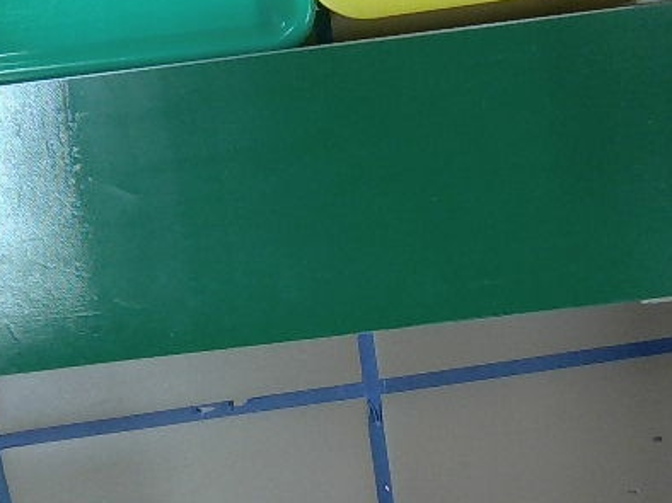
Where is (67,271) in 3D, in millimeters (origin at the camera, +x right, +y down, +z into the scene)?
(-139, 11, 406)

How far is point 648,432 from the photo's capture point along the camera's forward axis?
1.676ft

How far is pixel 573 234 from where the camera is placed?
409mm

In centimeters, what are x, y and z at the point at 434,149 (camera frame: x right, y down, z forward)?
(4.9, -5.2, 40.1)

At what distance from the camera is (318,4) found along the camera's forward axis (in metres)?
0.436

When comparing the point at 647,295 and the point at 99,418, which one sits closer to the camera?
the point at 647,295

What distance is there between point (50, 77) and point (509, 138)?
9.83 inches

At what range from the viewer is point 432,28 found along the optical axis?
454 mm

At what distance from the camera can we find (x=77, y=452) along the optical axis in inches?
19.72

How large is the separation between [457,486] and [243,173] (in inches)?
10.04

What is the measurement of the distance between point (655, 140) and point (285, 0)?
20.9cm

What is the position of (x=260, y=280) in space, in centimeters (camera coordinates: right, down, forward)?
(-3.9, 1.5, 40.9)

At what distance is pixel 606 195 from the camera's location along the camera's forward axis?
1.334 feet

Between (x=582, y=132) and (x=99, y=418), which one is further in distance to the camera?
(x=99, y=418)

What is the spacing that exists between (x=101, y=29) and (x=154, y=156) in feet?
0.339

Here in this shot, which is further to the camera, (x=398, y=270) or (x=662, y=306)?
(x=662, y=306)

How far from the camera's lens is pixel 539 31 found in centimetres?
39.3

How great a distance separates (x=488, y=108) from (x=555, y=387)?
0.651ft

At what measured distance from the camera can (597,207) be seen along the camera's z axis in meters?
0.408

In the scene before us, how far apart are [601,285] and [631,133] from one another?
7.8 cm

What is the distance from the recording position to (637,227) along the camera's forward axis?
1.344 ft
